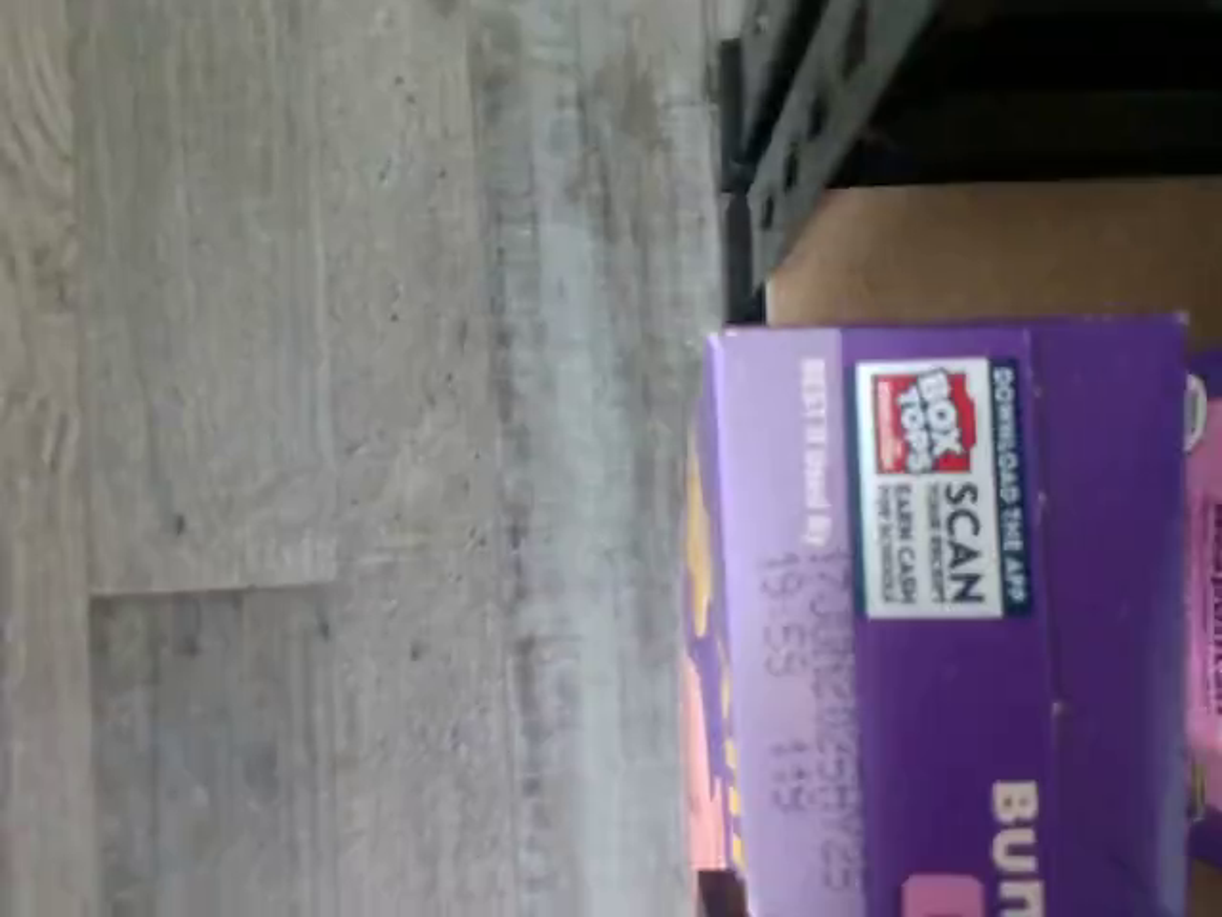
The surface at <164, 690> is 0 mm above the floor.
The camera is 410 mm above the floor.
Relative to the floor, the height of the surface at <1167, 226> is 80 mm.
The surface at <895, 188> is 74 mm above the floor.
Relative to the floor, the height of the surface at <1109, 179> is 79 mm.
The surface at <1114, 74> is 135 mm above the floor.
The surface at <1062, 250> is 77 mm above the floor.
